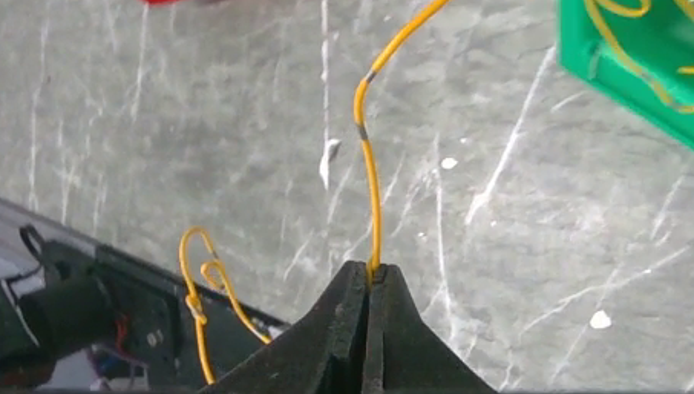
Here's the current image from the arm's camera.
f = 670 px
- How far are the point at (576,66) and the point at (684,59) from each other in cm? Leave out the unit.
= 3.8
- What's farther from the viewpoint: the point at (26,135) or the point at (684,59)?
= point at (26,135)
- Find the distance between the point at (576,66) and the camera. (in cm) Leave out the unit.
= 24.7
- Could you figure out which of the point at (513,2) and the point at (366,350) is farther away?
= point at (513,2)
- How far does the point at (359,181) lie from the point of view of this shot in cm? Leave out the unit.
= 38.4
